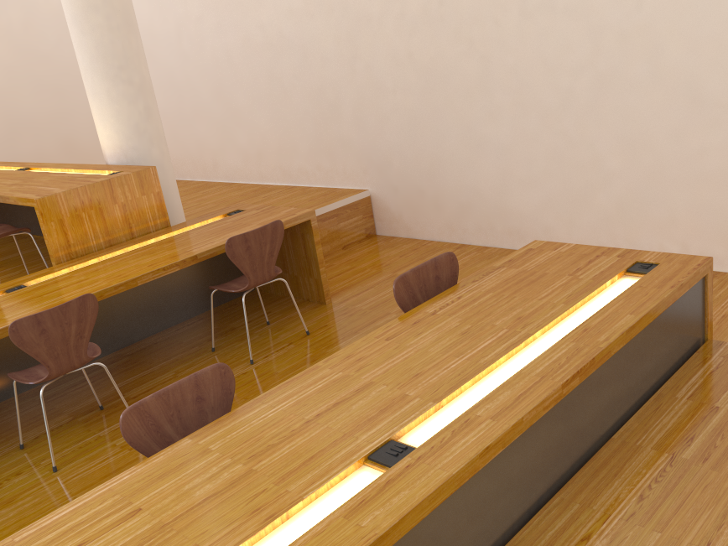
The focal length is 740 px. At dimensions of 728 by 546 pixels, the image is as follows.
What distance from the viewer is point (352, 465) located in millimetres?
1808

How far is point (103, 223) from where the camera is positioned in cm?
438

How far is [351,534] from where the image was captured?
61.2 inches

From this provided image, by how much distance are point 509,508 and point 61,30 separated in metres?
7.40

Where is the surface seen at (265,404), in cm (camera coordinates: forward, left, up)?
(218, 29, -39)

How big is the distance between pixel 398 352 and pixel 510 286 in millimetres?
626

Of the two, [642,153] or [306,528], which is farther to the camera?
[642,153]

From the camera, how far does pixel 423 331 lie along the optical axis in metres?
2.50

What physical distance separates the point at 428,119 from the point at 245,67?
2.02 meters

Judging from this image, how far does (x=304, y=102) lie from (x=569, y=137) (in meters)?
2.40

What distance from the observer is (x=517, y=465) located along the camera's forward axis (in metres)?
1.93

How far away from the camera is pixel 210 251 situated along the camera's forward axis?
4001 millimetres

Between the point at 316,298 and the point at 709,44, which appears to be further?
the point at 316,298

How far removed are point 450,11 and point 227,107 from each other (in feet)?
8.82

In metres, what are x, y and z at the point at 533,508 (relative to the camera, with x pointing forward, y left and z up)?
(2.02, -0.47, -0.65)

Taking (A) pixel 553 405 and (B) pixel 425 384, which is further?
(B) pixel 425 384

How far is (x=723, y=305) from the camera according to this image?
3.74 meters

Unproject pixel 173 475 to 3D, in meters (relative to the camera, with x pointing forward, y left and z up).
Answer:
(1.89, 0.49, -0.52)

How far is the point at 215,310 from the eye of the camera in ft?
16.0

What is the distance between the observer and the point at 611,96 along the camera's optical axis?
4290 mm

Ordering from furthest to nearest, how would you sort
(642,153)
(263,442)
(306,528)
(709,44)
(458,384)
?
(642,153) > (709,44) > (458,384) > (263,442) > (306,528)

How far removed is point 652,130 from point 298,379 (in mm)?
2855

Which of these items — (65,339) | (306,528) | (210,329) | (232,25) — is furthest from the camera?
(232,25)
